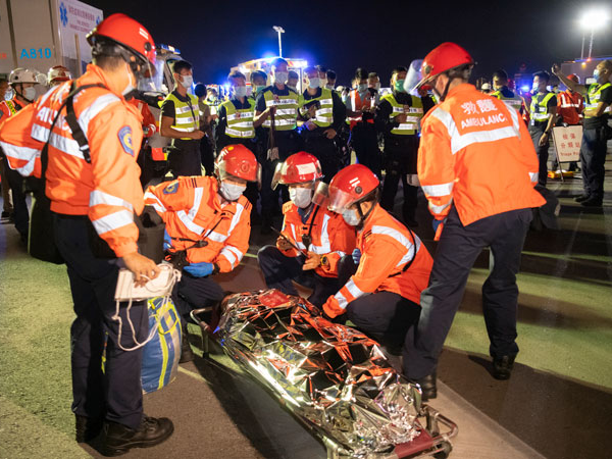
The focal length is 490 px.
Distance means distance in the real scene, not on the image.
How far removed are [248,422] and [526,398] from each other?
1.62 m

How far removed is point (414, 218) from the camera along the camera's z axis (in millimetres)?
7104

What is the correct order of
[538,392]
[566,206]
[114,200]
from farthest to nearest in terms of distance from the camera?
[566,206], [538,392], [114,200]

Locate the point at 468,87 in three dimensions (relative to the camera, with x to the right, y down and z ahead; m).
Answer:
(0.92, -0.81, 2.78)

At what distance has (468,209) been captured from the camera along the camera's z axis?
270 cm

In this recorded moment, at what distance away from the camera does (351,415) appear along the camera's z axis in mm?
2102

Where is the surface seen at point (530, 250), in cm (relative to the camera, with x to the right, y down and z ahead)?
(265, 25, 577)

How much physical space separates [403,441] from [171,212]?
218 cm

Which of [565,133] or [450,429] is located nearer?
[450,429]

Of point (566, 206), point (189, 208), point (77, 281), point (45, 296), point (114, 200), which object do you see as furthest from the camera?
point (566, 206)

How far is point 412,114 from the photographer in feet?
21.9

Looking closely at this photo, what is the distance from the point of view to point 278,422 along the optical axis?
267 centimetres

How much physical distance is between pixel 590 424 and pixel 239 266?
3482mm

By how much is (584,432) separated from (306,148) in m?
5.68

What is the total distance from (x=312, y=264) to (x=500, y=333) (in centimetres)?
139

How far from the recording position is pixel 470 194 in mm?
2674

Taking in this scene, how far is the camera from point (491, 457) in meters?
2.39

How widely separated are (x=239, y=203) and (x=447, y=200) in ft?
4.90

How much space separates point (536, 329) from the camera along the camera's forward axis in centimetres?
376

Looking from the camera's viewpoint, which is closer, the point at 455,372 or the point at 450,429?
the point at 450,429

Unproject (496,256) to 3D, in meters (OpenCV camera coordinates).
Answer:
(1.13, 0.16, 2.90)

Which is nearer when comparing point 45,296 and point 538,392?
point 538,392

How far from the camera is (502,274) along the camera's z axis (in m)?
2.92
